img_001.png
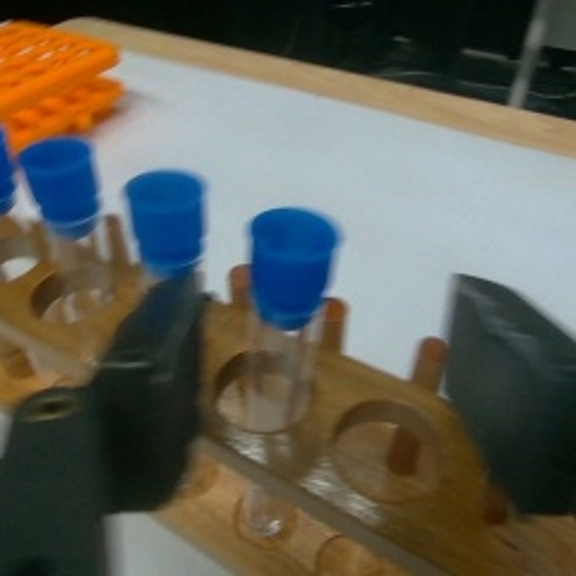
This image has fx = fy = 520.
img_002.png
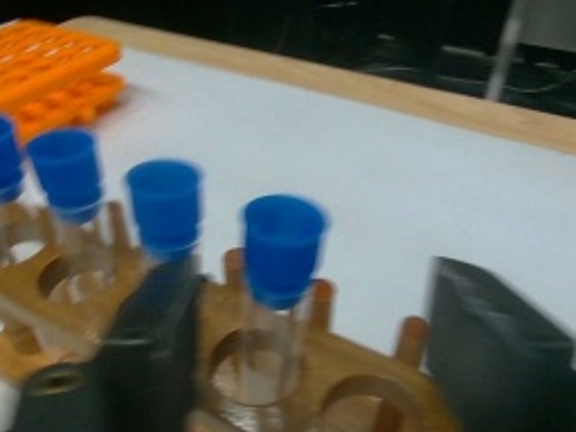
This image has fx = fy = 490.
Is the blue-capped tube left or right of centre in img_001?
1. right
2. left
2
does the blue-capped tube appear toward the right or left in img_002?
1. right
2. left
2
